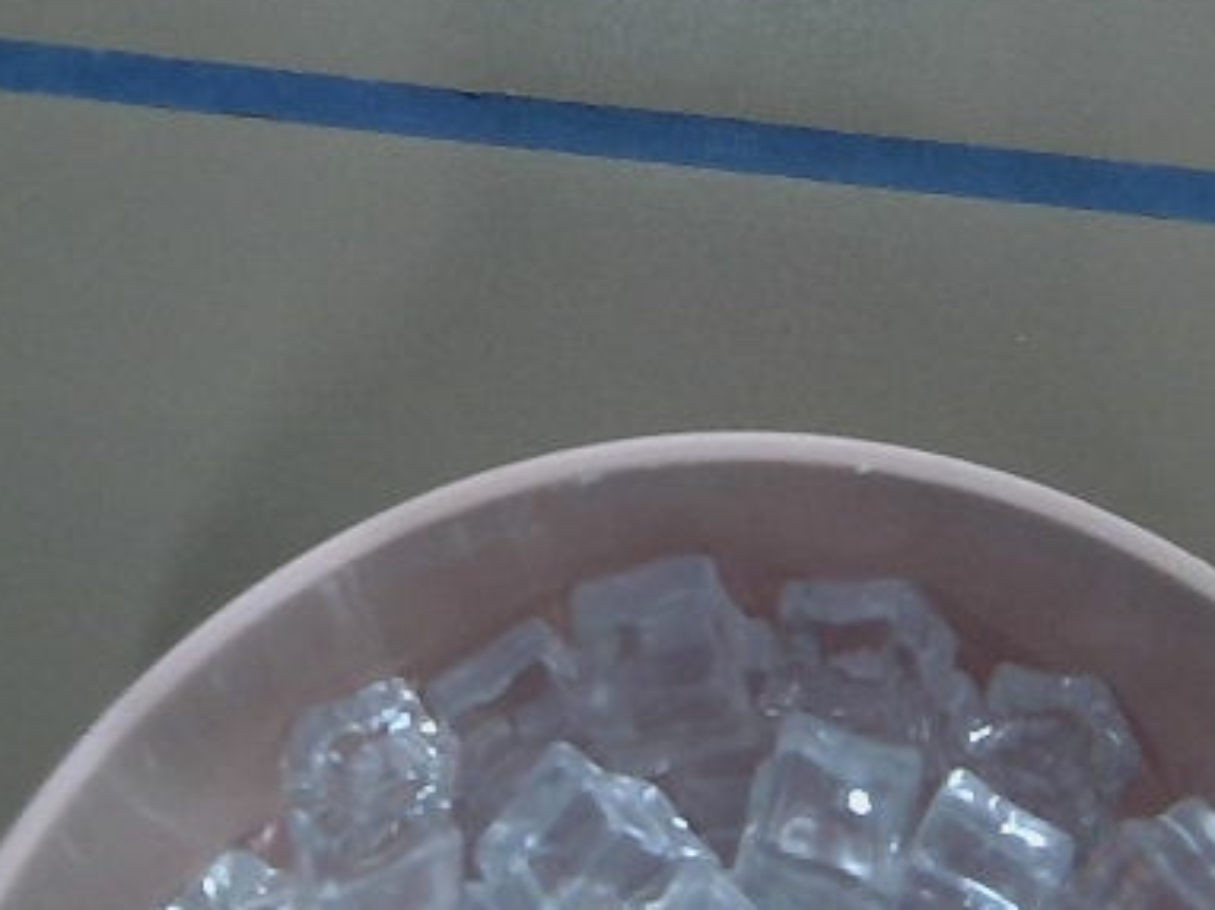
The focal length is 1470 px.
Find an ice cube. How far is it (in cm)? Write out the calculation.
Position in the image: (834, 790)
Endpoints: (752, 808), (898, 853)
Apparent size = √((898 − 752)² + (853 − 808)²) = 153 px
Real size ≈ 2.1 cm
Distance = focal length × real size ÷ apparent size = 1470 × 2.1 ÷ 153 = 20.2 cm
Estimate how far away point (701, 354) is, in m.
0.27
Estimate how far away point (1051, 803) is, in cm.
21.2
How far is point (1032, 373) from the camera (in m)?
0.27
